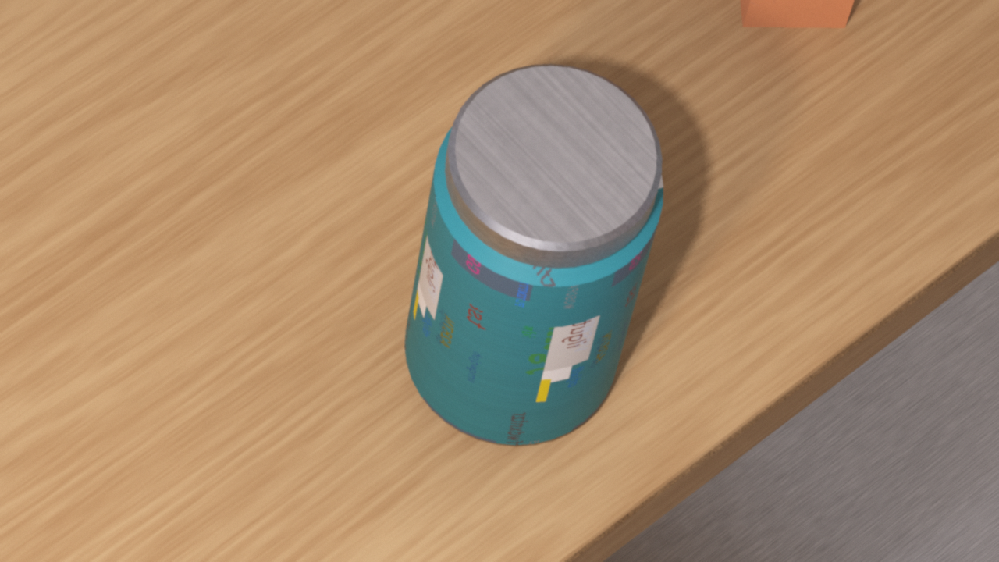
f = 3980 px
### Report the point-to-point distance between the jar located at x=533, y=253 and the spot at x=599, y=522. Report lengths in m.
0.14

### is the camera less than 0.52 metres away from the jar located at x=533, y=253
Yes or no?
no

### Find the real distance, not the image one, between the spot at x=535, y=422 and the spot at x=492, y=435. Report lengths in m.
0.02

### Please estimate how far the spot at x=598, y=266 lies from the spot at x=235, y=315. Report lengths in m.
0.17

